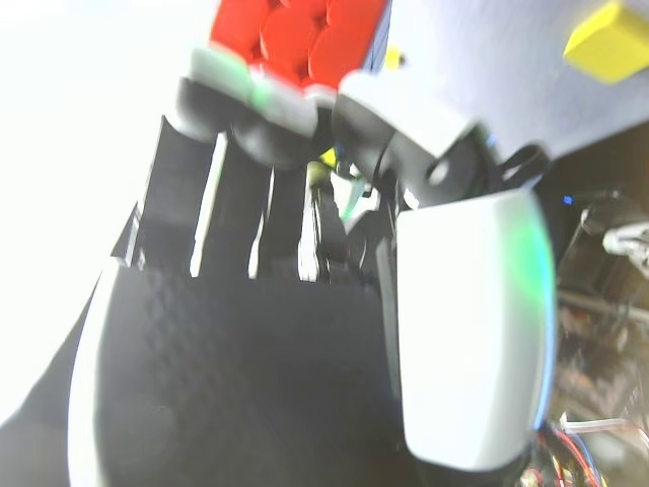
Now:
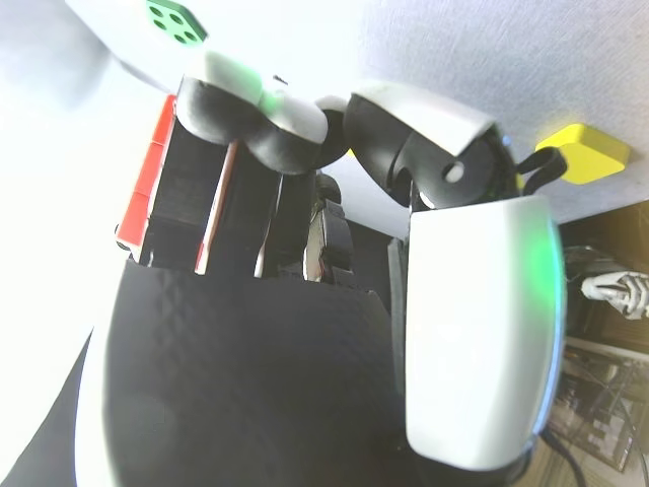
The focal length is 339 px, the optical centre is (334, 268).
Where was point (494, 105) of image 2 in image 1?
out of view
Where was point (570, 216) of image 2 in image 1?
[598, 132]
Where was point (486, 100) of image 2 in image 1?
out of view
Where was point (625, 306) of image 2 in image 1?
[644, 261]
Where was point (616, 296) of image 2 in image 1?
[637, 250]
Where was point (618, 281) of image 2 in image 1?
[641, 233]
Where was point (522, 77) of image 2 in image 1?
out of view
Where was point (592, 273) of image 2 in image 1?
[616, 224]
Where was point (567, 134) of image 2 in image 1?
[602, 17]
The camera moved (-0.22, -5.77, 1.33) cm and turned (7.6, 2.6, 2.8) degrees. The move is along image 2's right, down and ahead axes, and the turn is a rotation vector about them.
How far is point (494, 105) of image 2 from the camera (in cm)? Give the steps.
Same point in image 1: out of view, so can't triangulate
Estimated depth: about 26.7 cm
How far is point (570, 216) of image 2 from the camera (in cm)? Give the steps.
Same point in image 1: (598, 132)
Lens distortion: too large to triangulate
Estimated depth: about 40.3 cm
